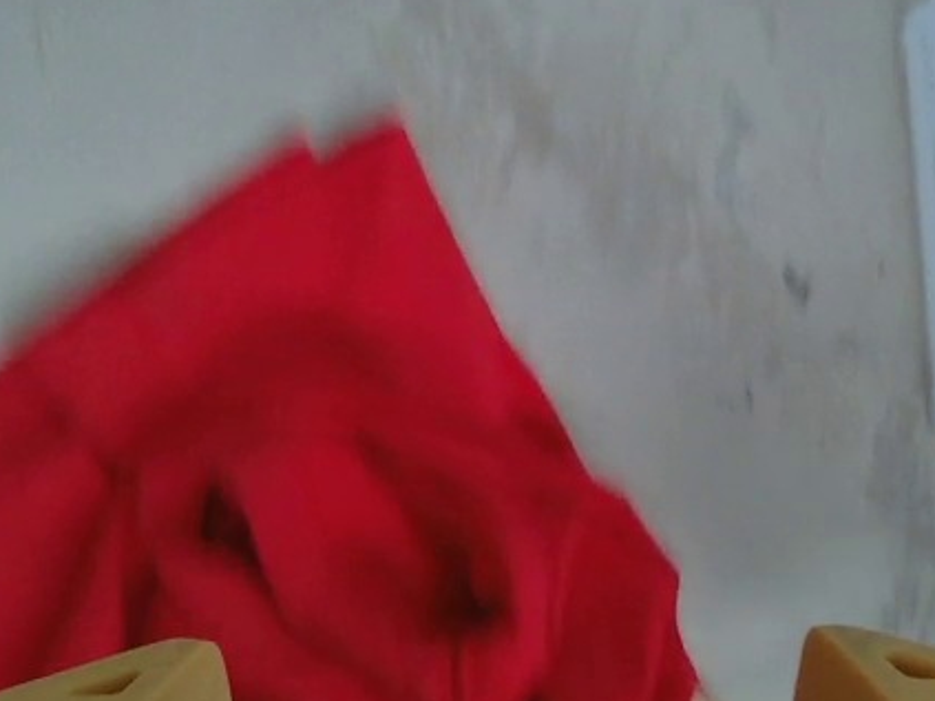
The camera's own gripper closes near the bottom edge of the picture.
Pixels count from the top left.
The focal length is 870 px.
Would a 2 inches advance of the TCP along its approach vector fall short of the red cloth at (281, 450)? Answer in JSON.

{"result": true}

